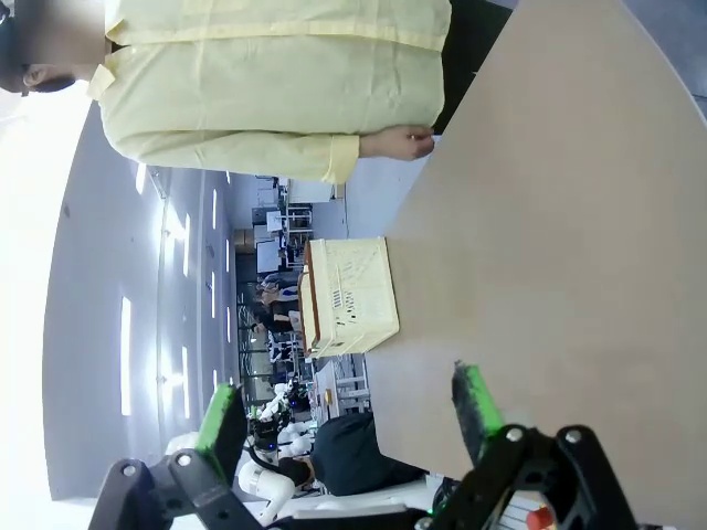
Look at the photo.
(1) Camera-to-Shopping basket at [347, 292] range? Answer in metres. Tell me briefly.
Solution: Somewhere near 0.95 m.
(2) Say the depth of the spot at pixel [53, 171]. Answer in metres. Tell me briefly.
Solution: Approximately 2.11 m.
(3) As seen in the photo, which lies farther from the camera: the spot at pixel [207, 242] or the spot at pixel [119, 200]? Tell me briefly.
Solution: the spot at pixel [207, 242]
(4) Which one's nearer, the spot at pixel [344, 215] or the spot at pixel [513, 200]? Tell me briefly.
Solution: Should be the spot at pixel [513, 200].
